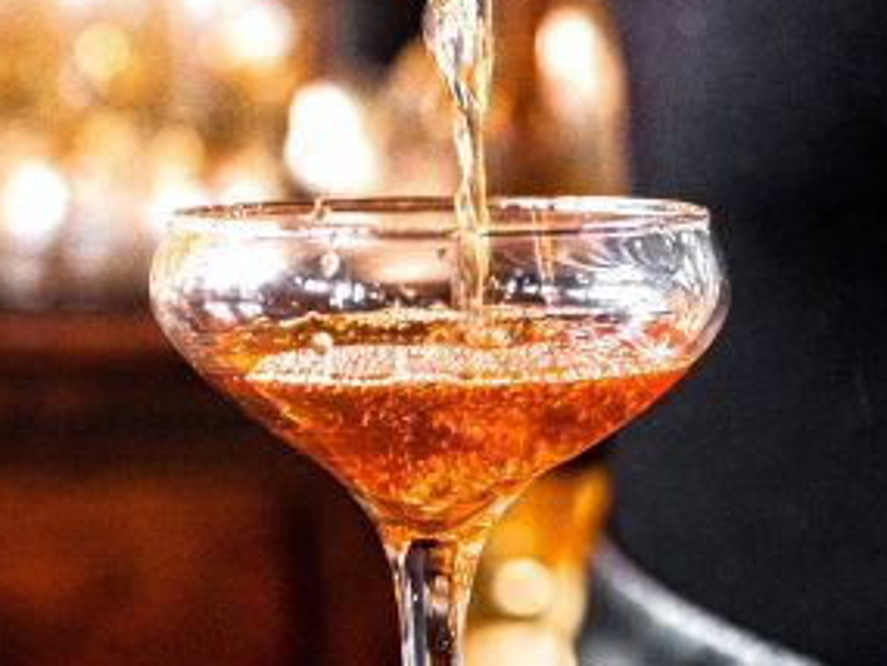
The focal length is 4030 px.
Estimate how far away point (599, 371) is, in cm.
63.3
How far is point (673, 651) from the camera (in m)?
0.874
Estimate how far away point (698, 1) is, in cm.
87.1
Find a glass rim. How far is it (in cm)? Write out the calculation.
Position in the image: (446, 219)
Endpoints: (166, 225), (708, 213)
Size in the image = √((708 - 166)² + (225 - 213)²) = 542 px
Actual size ≈ 8.9 cm
Depth = focal length · actual size / size in the image = 4030 · 8.9 / 542 = 66.2 cm
